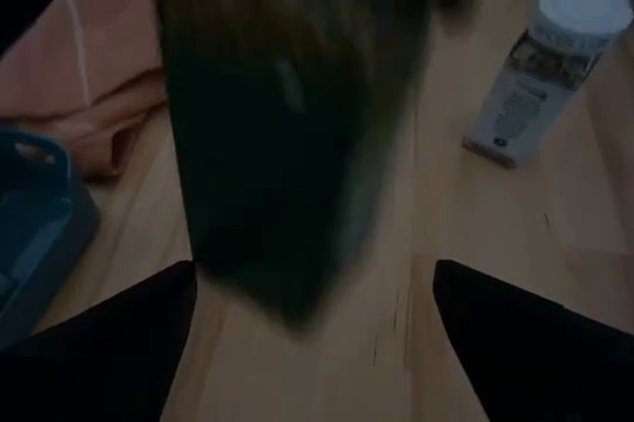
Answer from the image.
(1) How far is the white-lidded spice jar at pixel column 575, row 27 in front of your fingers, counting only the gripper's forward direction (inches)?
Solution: Still 4.6 inches.
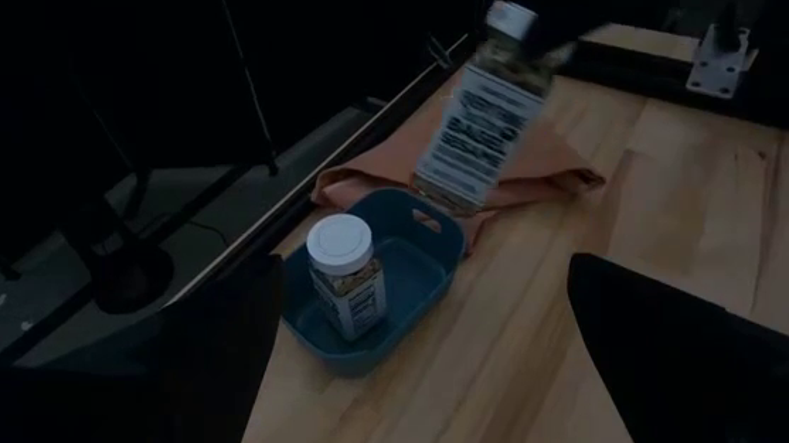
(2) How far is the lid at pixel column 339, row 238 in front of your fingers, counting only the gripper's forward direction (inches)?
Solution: Still 7.4 inches.
